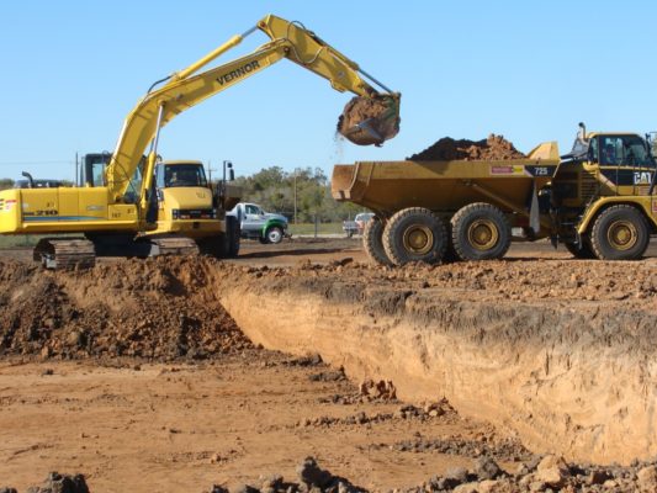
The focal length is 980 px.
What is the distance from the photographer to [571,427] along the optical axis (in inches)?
313

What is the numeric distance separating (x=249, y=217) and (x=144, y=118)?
19.8 m

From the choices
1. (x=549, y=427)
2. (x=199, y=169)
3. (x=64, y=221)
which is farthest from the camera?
(x=199, y=169)

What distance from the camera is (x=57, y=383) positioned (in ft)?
40.8

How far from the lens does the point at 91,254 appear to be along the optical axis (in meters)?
19.2

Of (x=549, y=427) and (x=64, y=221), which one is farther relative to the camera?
(x=64, y=221)

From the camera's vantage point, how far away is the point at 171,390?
11.9 meters

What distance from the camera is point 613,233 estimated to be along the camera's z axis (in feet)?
61.6

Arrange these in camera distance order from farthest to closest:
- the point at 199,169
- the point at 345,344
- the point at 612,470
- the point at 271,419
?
the point at 199,169 → the point at 345,344 → the point at 271,419 → the point at 612,470

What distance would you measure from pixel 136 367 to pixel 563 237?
9587 millimetres

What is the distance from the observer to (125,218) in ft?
67.0

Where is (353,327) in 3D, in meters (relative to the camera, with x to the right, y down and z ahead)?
(0.31, 1.02, 12.42)

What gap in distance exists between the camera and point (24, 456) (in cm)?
885

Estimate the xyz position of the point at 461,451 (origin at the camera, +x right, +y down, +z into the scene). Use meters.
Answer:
(1.15, 1.77, 8.48)

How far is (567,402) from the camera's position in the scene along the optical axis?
319 inches

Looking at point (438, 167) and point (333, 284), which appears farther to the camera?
point (438, 167)

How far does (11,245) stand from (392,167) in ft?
89.1

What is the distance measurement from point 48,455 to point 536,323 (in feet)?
15.1

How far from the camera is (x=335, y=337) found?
42.3 feet

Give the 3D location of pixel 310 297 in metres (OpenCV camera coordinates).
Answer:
(-0.26, 0.72, 13.94)

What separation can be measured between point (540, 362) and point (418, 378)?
2.16m

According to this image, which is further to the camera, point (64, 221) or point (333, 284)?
point (64, 221)

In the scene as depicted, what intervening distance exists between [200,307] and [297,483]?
10619 millimetres
